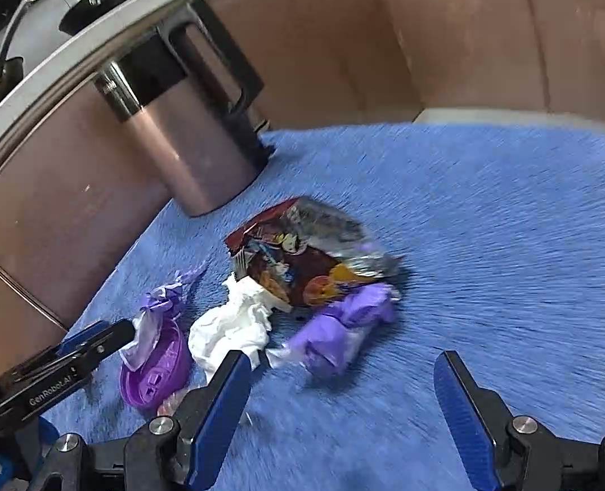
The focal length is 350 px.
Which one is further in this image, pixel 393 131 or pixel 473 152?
pixel 393 131

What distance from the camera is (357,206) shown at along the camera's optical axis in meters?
0.298

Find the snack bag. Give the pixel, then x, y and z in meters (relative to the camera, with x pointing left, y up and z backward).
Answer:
(304, 254), at (-0.001, -0.005, -0.195)

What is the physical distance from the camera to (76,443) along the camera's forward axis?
65mm

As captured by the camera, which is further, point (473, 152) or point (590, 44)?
point (590, 44)

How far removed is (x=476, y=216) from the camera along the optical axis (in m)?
0.223

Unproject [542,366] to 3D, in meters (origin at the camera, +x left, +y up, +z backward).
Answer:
(-0.118, -0.059, -0.133)

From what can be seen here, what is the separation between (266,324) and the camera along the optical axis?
237 mm

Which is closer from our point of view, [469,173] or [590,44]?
[469,173]

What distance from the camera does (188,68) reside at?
352 mm

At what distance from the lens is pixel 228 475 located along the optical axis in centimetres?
18.0

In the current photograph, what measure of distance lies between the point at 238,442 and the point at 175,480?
15.2 centimetres

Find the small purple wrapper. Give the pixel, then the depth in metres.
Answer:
(342, 327), 0.182 metres

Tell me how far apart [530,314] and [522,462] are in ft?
0.408

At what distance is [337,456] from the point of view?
0.524 feet

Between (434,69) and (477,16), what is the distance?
261 millimetres

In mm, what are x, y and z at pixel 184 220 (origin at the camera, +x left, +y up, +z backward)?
(167, 37, -470)

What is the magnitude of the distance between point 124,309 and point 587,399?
1.504 feet

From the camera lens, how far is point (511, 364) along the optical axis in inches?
5.68
